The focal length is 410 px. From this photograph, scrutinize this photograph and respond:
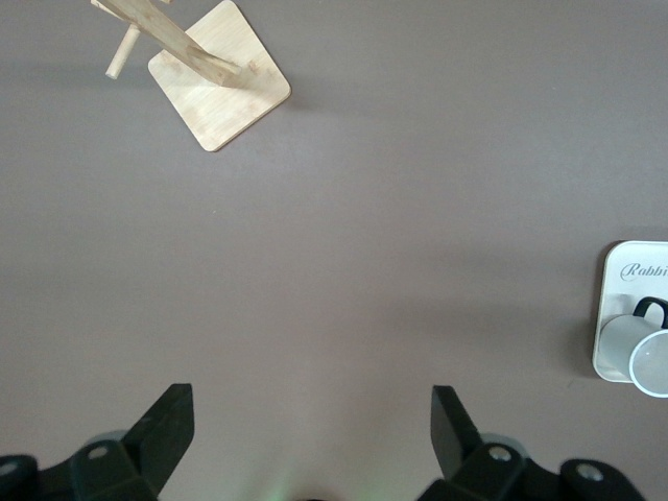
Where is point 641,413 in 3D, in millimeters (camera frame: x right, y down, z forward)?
(484, 253, 638)

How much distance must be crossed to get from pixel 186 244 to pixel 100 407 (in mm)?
335

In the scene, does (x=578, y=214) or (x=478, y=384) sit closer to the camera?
(x=578, y=214)

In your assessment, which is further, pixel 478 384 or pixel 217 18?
pixel 478 384

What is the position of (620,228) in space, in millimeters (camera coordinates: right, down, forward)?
(422, -40, 597)

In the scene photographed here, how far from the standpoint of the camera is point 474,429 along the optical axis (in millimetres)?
119

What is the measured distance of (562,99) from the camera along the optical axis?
0.576m

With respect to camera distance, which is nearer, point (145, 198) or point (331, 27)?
point (331, 27)

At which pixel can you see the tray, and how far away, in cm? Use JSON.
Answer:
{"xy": [626, 275], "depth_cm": 60.2}

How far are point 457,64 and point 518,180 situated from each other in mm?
190

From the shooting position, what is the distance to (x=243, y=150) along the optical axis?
0.618 m

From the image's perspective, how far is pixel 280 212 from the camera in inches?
24.73

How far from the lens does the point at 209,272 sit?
2.134 feet

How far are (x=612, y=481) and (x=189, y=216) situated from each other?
2.075ft

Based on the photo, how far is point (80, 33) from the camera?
23.94 inches

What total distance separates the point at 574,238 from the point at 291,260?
1.415 feet

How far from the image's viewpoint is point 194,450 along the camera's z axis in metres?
0.701

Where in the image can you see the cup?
(641, 349)

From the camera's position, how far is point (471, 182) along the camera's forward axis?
602mm
